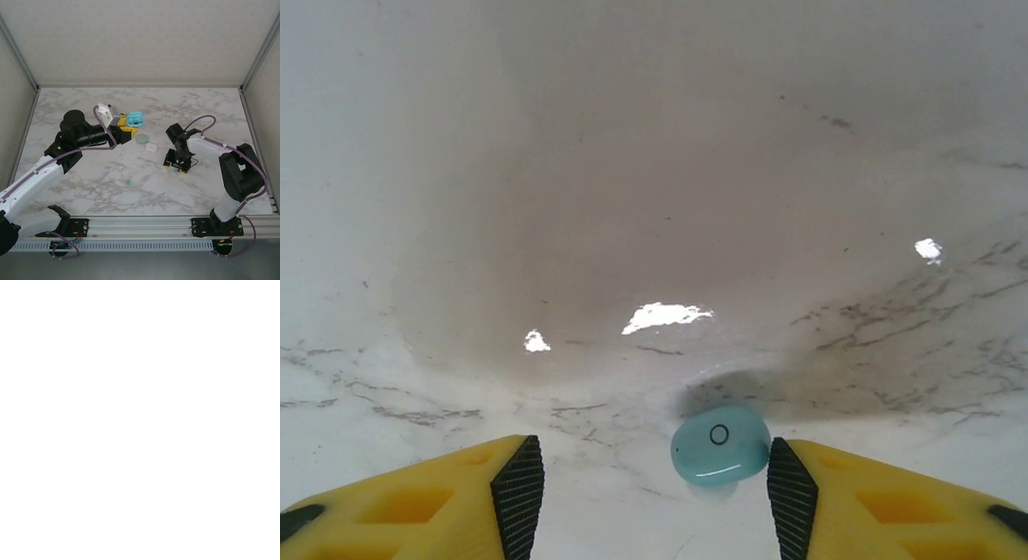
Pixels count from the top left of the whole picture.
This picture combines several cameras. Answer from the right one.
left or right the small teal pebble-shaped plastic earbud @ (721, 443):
right
